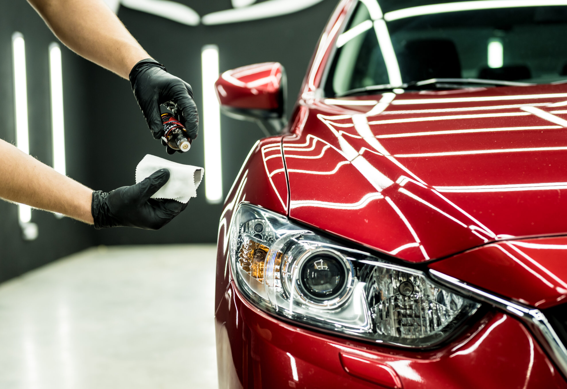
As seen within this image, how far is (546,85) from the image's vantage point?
1214 mm

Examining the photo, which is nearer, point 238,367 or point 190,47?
point 238,367

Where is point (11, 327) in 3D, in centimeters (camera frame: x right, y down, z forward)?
(-132, 65, 243)

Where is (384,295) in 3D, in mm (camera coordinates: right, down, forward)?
(138, 138, 686)

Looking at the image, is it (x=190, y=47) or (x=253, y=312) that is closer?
(x=253, y=312)

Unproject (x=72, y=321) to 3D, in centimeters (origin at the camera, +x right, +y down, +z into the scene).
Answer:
(-107, 64, 253)

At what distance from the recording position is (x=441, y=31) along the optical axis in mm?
1615

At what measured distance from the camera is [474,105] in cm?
108

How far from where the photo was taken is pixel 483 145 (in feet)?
2.69

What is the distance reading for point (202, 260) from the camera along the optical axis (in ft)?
13.1

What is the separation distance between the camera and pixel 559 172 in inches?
28.1

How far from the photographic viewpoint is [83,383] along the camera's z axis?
1833 mm

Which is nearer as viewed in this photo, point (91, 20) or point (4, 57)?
point (91, 20)

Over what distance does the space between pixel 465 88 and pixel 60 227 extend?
3.64 m

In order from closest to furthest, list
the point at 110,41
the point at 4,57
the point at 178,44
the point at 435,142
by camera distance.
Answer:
the point at 435,142
the point at 110,41
the point at 4,57
the point at 178,44

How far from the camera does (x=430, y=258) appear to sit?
0.66 meters

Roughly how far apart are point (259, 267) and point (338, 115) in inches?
18.9

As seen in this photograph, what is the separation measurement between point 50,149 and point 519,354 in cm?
410

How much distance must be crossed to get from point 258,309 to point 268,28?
14.4 ft

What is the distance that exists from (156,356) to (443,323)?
5.46 feet

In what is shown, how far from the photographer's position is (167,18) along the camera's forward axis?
4645 mm

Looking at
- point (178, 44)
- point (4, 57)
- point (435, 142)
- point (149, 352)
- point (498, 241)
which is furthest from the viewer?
point (178, 44)

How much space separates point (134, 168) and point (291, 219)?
4.51 meters
